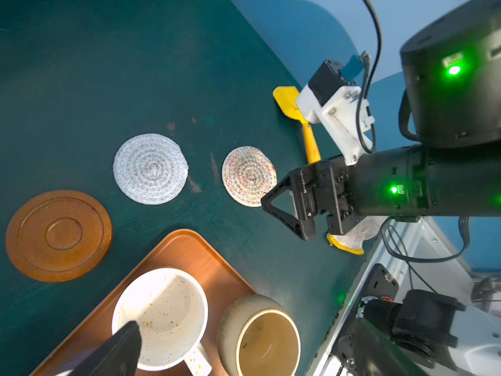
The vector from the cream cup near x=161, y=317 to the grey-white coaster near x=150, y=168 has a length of 198 millimeters.
